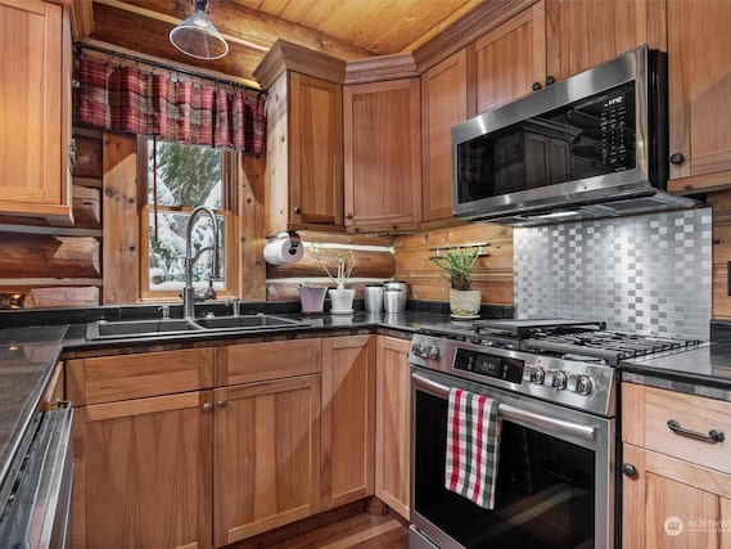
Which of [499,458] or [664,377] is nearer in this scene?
[664,377]

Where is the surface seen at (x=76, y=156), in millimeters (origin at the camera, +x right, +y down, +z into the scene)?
(-1400, -572, 2044)

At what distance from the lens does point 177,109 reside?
2.29 meters

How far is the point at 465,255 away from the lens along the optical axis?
7.94 ft

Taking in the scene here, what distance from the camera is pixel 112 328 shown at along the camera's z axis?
6.56 ft

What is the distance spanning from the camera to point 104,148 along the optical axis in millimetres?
2122

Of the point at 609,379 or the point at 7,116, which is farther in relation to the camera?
the point at 7,116

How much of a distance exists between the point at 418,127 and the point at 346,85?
49cm

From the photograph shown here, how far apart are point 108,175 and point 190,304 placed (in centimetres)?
77

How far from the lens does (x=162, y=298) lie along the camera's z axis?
228cm

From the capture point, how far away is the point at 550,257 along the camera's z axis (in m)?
2.09

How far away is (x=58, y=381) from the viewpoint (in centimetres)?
139

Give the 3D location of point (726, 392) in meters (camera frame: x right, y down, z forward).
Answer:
(0.81, 0.27, 1.01)

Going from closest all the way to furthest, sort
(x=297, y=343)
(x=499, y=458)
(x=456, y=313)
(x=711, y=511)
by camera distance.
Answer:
(x=711, y=511)
(x=499, y=458)
(x=297, y=343)
(x=456, y=313)

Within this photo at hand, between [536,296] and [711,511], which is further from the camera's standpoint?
[536,296]

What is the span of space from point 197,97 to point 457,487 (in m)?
2.27

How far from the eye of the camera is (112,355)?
1.52 meters

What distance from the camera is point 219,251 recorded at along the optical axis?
2.48 meters

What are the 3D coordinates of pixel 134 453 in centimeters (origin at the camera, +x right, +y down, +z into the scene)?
(-85, 66, 156)

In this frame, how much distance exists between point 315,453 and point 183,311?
985 millimetres

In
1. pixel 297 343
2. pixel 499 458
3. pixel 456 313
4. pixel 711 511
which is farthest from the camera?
pixel 456 313

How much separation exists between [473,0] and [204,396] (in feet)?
8.57

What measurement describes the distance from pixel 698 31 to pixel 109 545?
8.47ft
